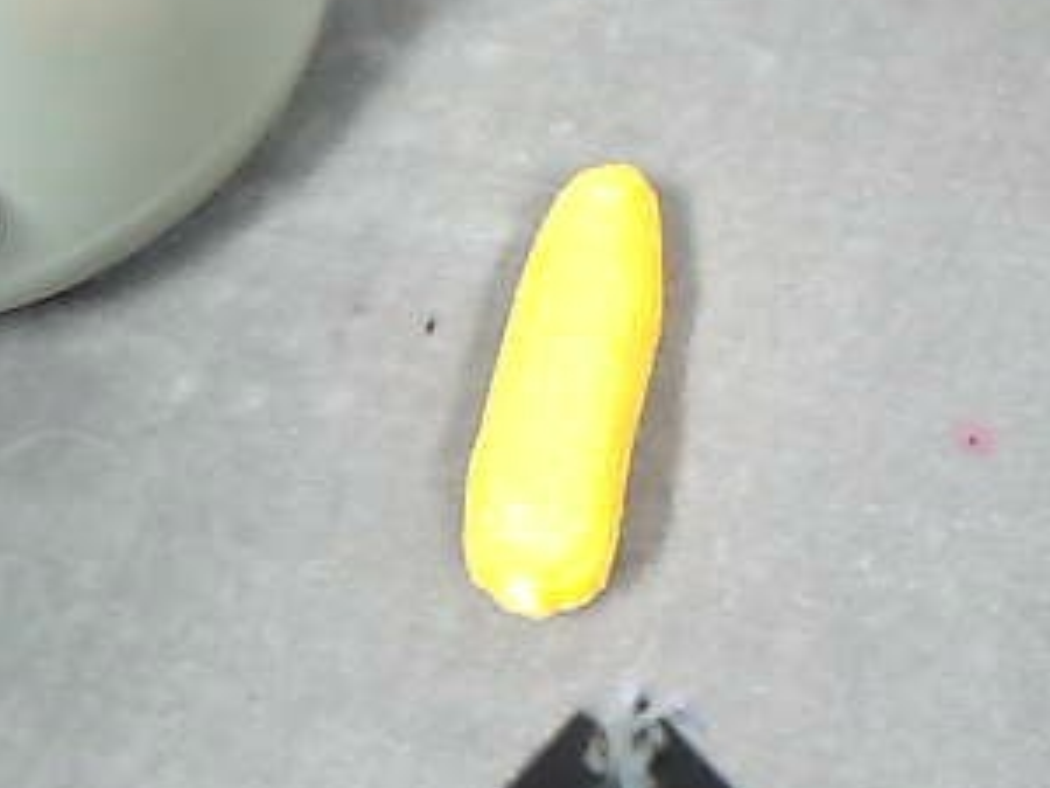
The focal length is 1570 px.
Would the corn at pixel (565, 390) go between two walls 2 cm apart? no
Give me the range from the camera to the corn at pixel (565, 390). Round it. Maybe 41 cm.
